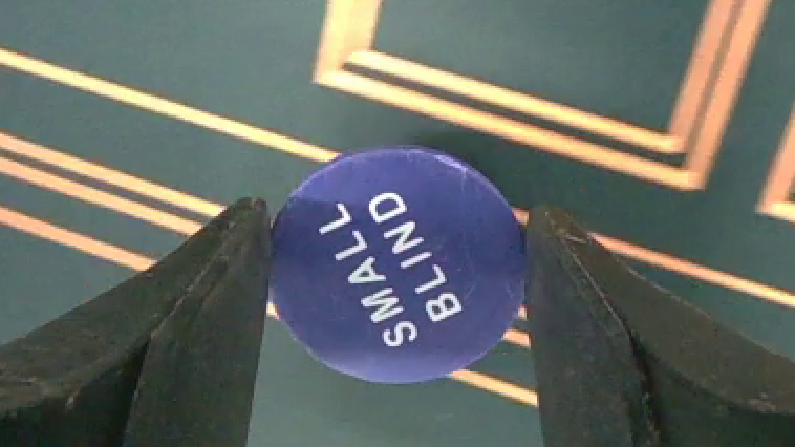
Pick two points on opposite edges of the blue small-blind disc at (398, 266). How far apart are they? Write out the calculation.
Real size: about 4.2 cm
Endpoints: (398, 147), (398, 382)
Apparent size = 382 - 147 = 235 px
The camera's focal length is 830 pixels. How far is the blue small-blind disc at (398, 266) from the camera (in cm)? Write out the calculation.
Depth = focal length * real size / apparent size = 830 * 4.2 / 235 = 14.8 cm
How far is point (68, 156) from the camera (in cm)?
19.3
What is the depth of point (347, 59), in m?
0.17
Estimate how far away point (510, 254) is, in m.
0.14
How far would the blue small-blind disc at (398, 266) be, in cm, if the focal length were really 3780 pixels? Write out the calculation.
Depth = focal length * real size / apparent size = 3780 * 4.2 / 235 = 67.6 cm
